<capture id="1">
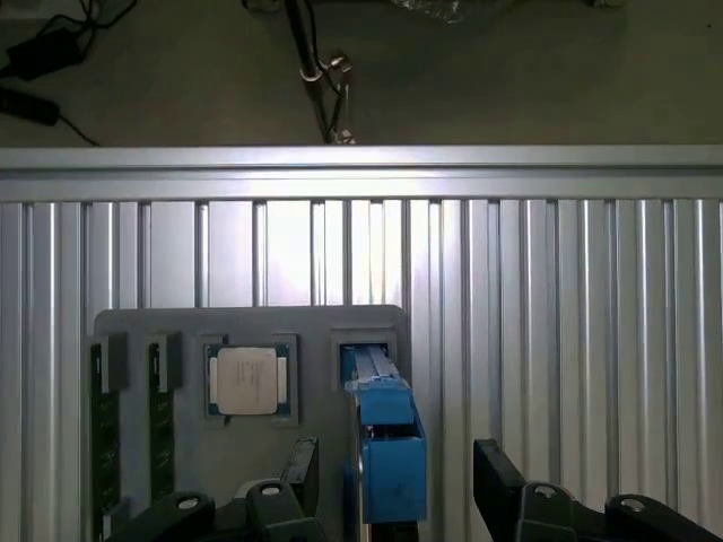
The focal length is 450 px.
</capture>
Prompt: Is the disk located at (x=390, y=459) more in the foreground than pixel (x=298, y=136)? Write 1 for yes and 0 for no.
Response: 1

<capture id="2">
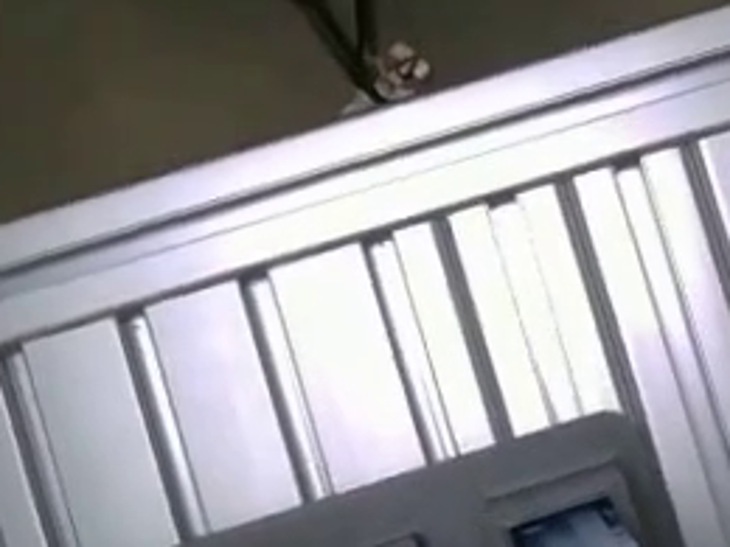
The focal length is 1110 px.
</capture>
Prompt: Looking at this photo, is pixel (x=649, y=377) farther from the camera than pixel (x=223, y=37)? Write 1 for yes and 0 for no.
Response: 0

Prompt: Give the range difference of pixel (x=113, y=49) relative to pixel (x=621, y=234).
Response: Approx. 0.923m

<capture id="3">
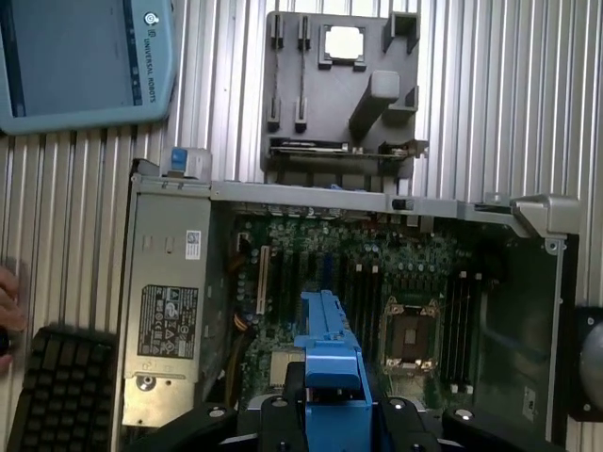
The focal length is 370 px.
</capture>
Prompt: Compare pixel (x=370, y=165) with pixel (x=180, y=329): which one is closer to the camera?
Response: Pixel (x=180, y=329)

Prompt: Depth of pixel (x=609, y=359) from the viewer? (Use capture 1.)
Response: Approx. 0.301m

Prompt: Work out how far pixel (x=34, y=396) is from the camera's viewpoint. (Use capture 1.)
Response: Approx. 0.295m

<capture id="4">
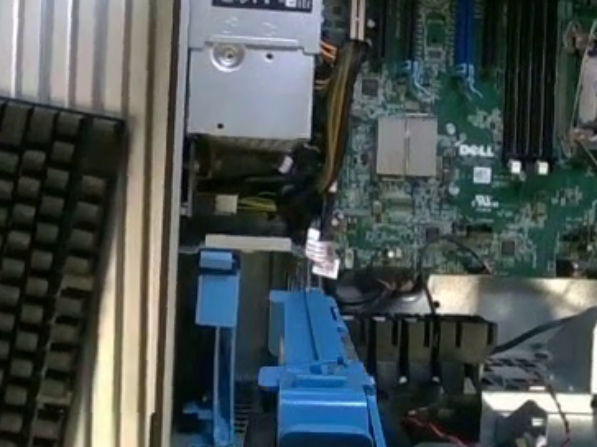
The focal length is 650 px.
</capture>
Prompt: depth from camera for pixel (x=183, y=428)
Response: Approx. 0.370m

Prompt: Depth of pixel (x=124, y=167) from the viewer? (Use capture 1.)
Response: Approx. 0.299m

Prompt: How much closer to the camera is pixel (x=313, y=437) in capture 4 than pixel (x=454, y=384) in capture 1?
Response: 0.188m

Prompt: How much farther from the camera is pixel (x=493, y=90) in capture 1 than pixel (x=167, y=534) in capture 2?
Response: 0.789m

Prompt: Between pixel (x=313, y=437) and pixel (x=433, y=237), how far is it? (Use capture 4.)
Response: Approx. 0.390m

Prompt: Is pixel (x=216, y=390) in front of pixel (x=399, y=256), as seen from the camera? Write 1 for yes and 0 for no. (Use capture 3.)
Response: 1

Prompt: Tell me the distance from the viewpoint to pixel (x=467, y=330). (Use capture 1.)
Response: Approx. 0.299m

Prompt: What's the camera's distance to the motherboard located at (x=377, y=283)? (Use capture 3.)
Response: Approx. 0.483m

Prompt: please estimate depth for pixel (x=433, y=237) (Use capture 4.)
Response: Approx. 0.487m

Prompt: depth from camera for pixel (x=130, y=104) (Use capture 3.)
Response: Approx. 0.465m

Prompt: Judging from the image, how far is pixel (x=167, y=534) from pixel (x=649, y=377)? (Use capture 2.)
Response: Approx. 0.153m

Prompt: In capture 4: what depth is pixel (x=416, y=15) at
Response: Approx. 0.476m

